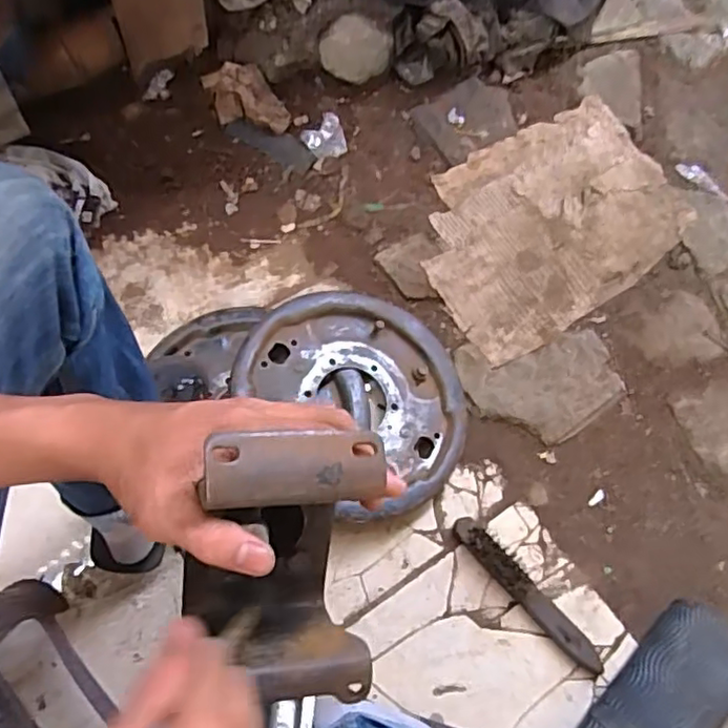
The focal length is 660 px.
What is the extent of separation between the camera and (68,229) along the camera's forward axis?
1.388 ft

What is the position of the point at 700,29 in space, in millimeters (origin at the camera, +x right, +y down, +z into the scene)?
(576, -573, 1164)

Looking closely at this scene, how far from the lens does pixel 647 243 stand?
999 millimetres

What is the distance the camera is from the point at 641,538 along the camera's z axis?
0.855 meters

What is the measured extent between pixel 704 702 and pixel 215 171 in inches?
35.84

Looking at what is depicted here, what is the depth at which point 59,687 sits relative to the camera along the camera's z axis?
2.344ft

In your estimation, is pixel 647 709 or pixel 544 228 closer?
pixel 647 709

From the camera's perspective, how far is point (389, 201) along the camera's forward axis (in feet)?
3.225

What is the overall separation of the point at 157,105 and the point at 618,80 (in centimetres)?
73.5

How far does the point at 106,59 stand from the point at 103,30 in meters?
0.035

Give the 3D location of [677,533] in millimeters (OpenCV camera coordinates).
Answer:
(403, 219, 858)

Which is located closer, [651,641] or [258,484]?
[258,484]

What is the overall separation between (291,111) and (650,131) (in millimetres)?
567

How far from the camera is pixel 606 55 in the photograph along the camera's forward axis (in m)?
1.110

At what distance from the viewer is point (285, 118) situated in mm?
994

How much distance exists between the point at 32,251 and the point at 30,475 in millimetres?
141

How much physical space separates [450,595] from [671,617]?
0.841 feet

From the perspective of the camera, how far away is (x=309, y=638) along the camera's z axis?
0.349 m

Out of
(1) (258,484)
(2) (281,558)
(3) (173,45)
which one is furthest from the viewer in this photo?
(3) (173,45)

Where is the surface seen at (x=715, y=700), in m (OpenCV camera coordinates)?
(0.380, 0.364, 0.717)

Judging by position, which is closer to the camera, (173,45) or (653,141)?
(173,45)

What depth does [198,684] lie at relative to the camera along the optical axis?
259 mm

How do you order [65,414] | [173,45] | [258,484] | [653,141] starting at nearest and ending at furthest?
[258,484] → [65,414] → [173,45] → [653,141]
